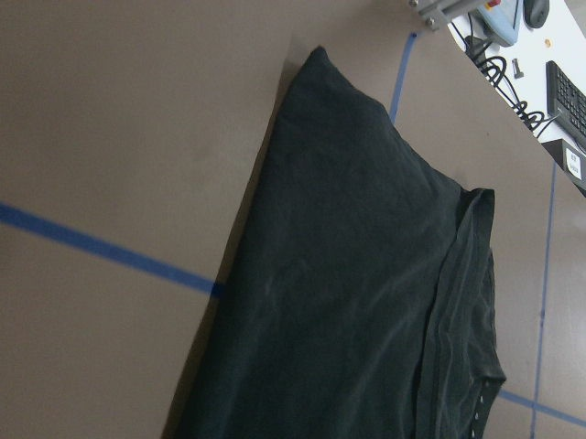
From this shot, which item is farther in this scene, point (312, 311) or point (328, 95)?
point (328, 95)

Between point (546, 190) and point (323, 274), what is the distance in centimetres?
48.9

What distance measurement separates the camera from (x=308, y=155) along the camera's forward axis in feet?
1.113

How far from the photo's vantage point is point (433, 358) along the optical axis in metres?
0.431

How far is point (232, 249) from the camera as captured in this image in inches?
11.52

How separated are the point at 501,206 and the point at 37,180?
0.522m

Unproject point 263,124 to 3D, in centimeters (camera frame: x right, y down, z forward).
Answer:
(-2.2, -7.2, 31.5)

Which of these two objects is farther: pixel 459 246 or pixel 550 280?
pixel 550 280

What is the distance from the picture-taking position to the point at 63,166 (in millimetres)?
228

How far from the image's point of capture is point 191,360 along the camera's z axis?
268mm

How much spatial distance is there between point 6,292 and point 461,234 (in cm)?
41.4

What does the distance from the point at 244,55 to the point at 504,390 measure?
0.496 meters

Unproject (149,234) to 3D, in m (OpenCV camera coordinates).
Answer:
(-0.086, 0.008, 0.256)

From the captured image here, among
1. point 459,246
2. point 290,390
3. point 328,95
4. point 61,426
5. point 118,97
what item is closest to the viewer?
point 61,426

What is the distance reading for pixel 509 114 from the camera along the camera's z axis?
0.589 meters

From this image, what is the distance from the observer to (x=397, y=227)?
0.410 metres

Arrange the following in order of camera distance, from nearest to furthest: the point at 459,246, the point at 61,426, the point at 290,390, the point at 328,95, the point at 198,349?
1. the point at 61,426
2. the point at 198,349
3. the point at 290,390
4. the point at 328,95
5. the point at 459,246

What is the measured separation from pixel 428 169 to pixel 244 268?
24.9 centimetres

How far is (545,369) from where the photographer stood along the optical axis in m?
0.609

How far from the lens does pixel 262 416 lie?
29.3 cm

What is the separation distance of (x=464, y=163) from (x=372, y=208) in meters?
0.178

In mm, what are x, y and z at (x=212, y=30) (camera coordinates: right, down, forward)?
(-56, -132, 294)

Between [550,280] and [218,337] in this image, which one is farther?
[550,280]
